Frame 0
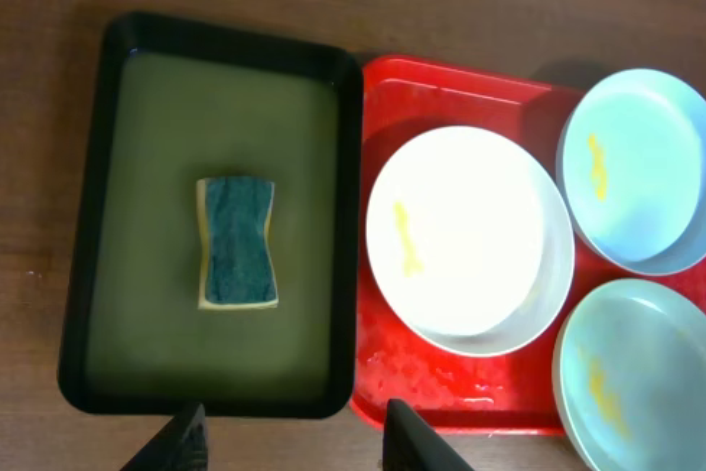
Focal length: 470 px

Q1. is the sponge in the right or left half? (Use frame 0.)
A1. left

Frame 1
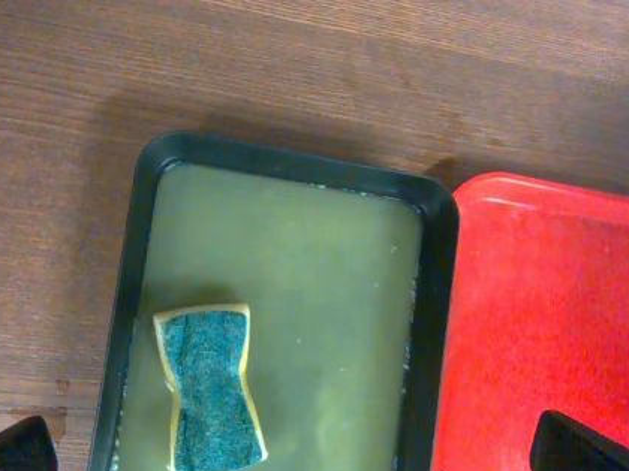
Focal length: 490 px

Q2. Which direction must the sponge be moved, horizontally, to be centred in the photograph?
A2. right

